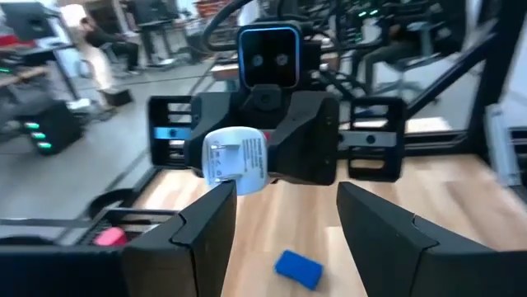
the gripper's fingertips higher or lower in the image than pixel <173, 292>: higher
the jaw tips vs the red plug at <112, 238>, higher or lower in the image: higher
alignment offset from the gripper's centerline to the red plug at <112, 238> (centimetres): left 26.8, down 23.5
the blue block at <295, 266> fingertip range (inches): 12.1
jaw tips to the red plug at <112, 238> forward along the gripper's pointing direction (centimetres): 27.1
